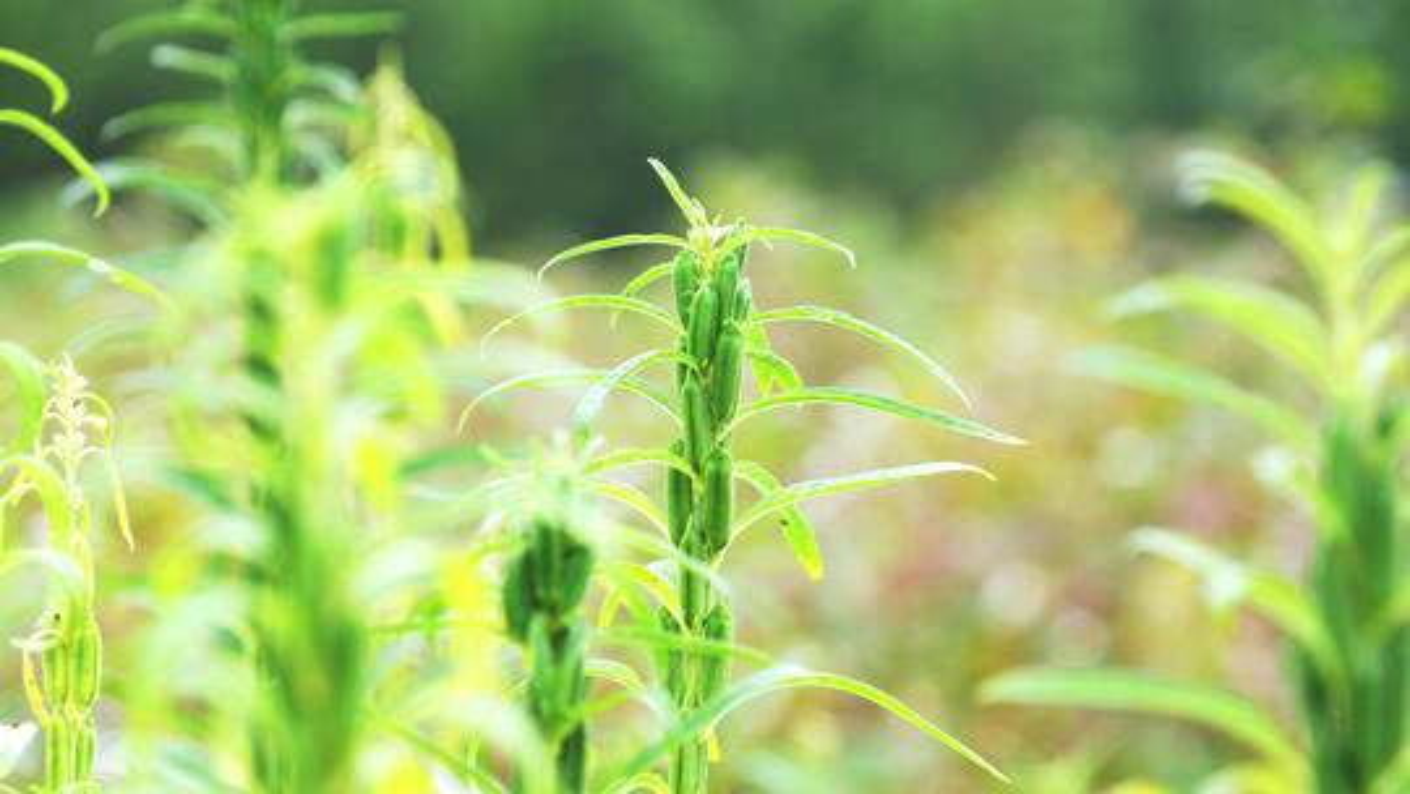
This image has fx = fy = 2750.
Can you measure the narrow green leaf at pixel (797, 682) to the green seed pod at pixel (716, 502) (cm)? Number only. 6.5
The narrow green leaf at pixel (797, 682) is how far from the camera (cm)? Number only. 64.5
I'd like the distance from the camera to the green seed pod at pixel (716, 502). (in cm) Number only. 69.2
